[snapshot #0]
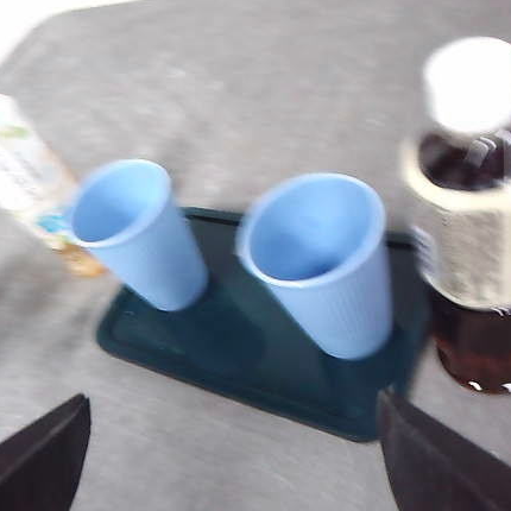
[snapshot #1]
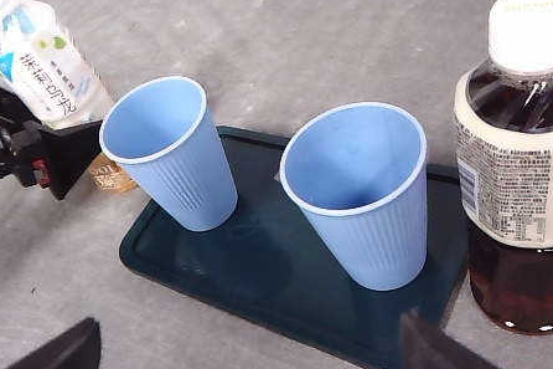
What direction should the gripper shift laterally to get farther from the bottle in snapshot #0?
left

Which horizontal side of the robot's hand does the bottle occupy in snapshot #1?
right

